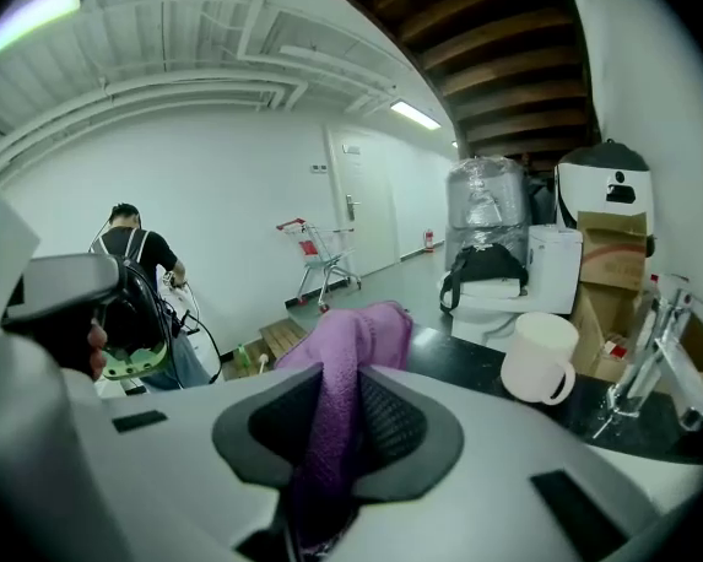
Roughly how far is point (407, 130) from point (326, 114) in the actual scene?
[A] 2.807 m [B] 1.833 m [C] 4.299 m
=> [B] 1.833 m
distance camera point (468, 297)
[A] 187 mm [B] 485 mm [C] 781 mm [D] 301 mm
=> [C] 781 mm
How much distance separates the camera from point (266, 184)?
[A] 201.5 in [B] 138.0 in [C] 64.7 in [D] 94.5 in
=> [C] 64.7 in
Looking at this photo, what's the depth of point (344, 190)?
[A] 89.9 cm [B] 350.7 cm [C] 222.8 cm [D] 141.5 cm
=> [C] 222.8 cm
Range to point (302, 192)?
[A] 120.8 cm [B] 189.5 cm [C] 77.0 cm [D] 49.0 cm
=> [B] 189.5 cm
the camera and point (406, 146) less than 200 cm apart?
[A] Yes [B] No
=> [B] No
